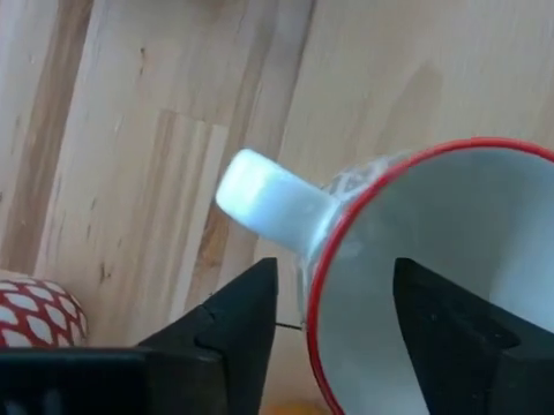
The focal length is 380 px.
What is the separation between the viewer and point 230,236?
0.768 ft

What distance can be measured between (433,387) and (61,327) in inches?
7.32

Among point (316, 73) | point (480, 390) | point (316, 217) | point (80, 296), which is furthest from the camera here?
point (80, 296)

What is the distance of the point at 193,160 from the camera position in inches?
8.96

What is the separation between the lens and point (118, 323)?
9.26 inches

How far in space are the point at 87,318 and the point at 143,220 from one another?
0.07 meters

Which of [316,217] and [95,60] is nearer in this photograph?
[316,217]

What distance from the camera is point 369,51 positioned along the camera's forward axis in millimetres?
184

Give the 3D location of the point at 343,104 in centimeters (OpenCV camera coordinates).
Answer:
(3.4, -5.2, 18.6)

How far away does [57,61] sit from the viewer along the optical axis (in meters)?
0.22

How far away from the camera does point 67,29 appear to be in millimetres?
215

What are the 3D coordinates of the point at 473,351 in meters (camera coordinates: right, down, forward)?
(0.035, 0.026, 0.064)

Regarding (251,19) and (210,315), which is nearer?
(210,315)

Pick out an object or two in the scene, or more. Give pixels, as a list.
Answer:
- red-rimmed mug (478, 265)

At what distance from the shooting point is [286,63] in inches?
8.85

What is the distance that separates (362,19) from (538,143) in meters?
0.12

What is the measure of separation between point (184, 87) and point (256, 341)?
18.3cm

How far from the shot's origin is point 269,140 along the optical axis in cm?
22.9
